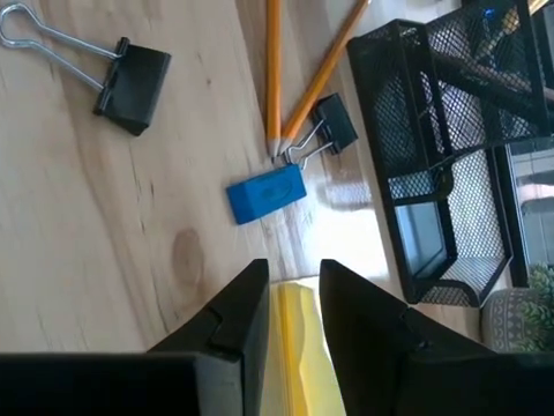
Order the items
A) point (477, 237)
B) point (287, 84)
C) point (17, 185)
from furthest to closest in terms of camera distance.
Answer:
point (477, 237) > point (287, 84) > point (17, 185)

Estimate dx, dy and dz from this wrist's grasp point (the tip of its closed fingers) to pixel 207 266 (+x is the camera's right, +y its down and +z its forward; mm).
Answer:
(-38, 7, 58)

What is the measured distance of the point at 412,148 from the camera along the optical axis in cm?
27.1

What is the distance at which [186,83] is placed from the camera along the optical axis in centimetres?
16.9

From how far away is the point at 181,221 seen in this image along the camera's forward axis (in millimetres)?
161

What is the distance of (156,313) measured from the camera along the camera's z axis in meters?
0.15

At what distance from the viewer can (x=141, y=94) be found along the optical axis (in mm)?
141

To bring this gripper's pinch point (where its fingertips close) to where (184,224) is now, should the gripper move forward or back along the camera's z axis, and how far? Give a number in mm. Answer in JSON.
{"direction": "forward", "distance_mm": 52}

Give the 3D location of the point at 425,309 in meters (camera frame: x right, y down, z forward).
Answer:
(0.126, 0.086, 0.322)

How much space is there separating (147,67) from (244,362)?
0.12 m

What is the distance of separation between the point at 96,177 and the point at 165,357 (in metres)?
0.12

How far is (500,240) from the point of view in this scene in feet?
1.28

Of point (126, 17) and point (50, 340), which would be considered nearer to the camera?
point (50, 340)

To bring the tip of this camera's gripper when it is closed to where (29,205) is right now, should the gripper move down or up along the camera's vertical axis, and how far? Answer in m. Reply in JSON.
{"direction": "up", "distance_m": 0.020}

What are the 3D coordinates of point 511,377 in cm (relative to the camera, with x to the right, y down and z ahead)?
(2.3, 1.6, 3.6)

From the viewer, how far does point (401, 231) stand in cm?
28.8

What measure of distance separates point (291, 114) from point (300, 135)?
1.3 centimetres

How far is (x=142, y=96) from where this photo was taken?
14.1 cm

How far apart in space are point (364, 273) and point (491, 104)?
0.485ft

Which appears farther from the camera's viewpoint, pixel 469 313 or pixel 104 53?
pixel 469 313

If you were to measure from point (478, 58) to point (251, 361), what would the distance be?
0.899 feet

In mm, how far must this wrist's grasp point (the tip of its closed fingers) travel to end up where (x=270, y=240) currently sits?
89

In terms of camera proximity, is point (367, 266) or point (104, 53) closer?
point (104, 53)

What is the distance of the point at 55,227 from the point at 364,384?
0.360 ft

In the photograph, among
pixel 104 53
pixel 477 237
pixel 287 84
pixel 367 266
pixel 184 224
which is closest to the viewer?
pixel 104 53

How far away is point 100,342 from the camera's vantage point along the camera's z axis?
0.432 feet

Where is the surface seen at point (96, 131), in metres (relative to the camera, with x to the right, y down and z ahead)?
(-0.068, -0.029, 0.138)
